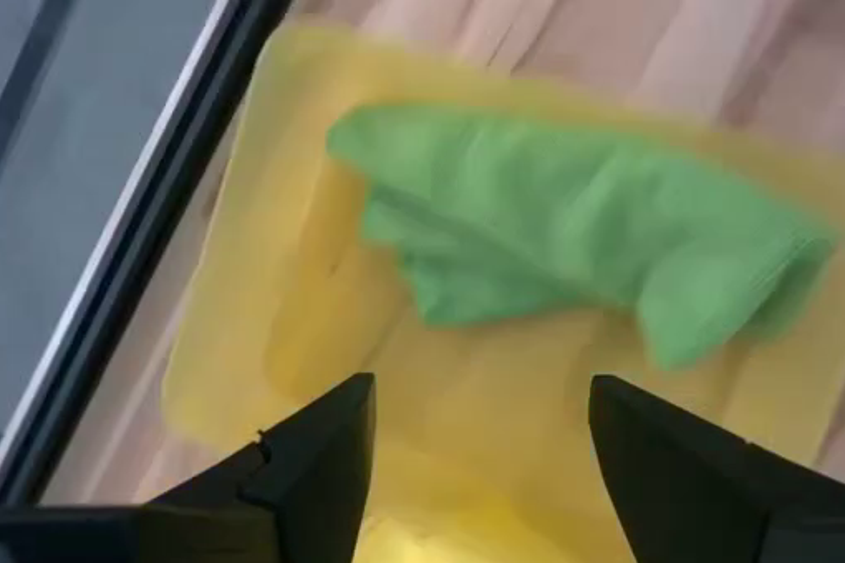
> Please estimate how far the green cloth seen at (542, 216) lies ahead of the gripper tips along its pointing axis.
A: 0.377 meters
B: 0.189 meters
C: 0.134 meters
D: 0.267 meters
C
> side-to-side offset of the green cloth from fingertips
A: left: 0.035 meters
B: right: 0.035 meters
B
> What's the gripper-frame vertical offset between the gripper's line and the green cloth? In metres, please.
Up: 0.012 meters
